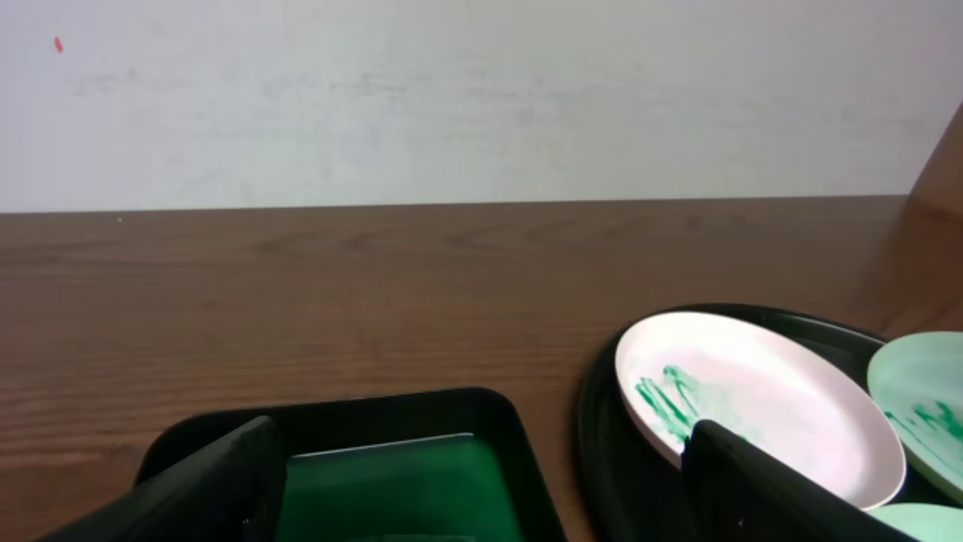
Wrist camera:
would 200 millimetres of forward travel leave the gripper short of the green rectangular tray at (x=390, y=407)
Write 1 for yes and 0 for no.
0
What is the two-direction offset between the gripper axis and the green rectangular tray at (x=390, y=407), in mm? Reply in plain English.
It's 55 millimetres to the left and 127 millimetres down in the gripper's frame.
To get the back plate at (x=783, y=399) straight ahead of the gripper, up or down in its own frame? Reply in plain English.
For pointing at the back plate at (x=783, y=399), the required vertical shift in the end effector's frame is down.
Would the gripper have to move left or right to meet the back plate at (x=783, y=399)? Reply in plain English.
I'd say right.
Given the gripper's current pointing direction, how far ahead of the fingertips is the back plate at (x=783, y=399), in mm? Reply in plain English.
Around 214 millimetres forward.
